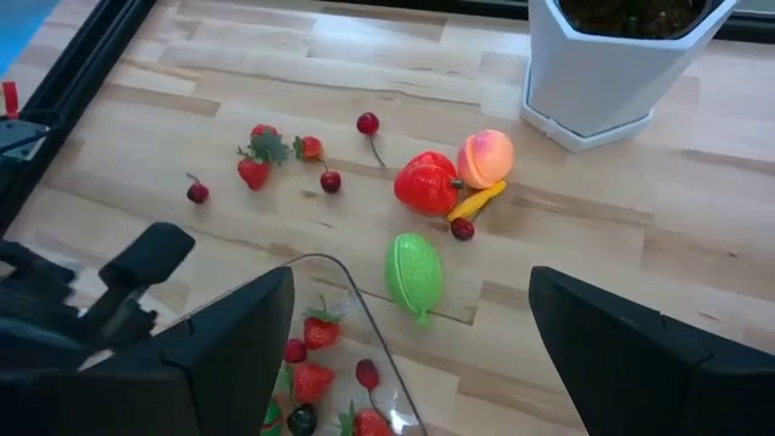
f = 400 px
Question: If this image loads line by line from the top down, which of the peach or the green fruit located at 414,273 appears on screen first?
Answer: the peach

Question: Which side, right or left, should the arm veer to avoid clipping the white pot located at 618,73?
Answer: left

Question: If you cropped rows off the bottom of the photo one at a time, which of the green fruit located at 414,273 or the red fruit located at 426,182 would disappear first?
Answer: the green fruit

